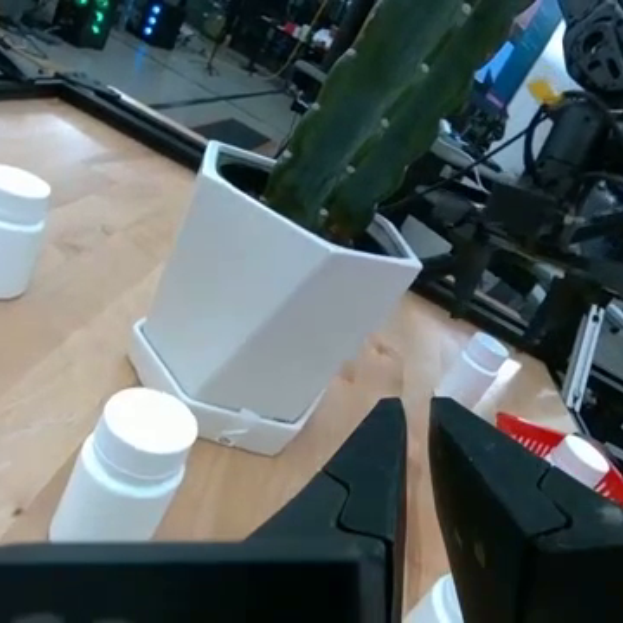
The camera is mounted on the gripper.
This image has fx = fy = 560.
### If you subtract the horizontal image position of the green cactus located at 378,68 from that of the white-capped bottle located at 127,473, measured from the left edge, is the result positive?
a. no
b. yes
a

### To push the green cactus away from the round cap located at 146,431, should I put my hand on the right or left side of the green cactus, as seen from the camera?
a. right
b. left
b

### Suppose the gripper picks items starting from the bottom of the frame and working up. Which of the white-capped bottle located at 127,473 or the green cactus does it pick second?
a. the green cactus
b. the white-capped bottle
a

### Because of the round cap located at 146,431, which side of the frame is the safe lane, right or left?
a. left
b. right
b

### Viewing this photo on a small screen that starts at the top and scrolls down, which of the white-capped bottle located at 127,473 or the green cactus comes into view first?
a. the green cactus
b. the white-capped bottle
a

